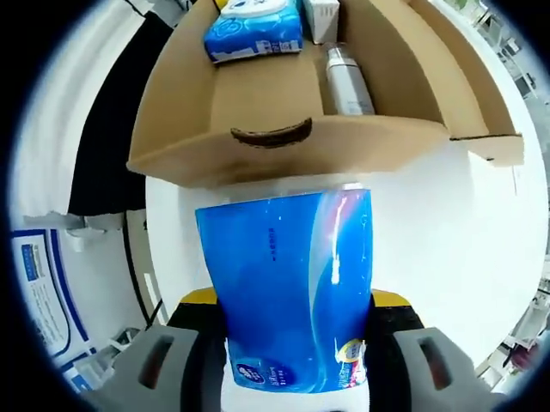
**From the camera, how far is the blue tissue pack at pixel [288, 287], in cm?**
roughly 7.3 cm

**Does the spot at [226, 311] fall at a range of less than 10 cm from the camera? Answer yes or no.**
yes

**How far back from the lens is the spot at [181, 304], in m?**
roughly 0.074 m

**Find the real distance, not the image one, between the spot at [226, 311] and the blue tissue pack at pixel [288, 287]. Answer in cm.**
roughly 3.5 cm

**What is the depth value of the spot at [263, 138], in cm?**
roughly 6.4 cm

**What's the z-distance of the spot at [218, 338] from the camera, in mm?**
roughly 65 mm

